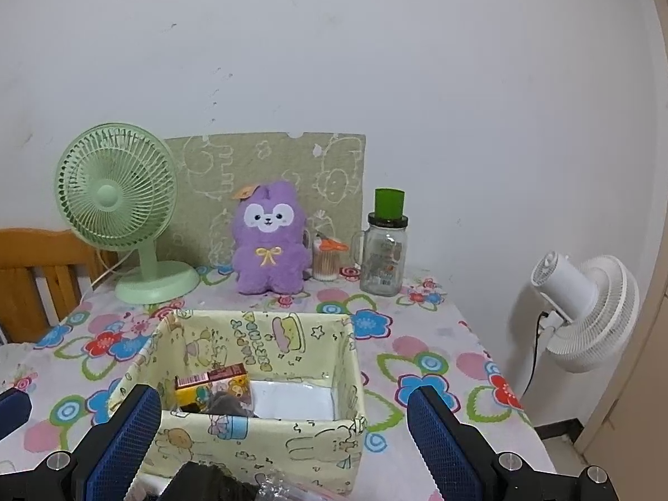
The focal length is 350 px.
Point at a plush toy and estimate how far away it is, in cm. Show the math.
Location: (272, 257)
Edge pixels: (234, 238), (303, 237)
Size in pixels = sqrt((303 - 234)^2 + (238 - 237)^2) = 69 px
True size ≈ 12.5 cm
Depth = focal length * true size / size in pixels = 350 * 12.5 / 69 = 63.4 cm
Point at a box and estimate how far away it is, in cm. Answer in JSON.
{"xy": [278, 346], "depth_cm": 36.5}
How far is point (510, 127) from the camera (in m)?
0.567
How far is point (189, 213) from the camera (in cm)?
70.6
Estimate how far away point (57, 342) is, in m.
0.475
